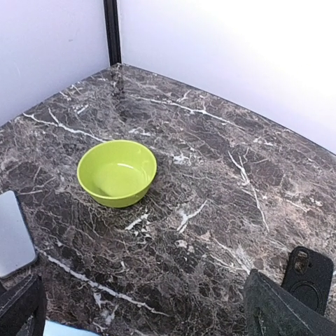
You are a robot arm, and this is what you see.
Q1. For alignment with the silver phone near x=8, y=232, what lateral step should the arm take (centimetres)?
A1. left: 20.6 centimetres

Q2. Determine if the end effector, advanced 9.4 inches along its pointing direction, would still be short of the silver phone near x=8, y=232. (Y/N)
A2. N

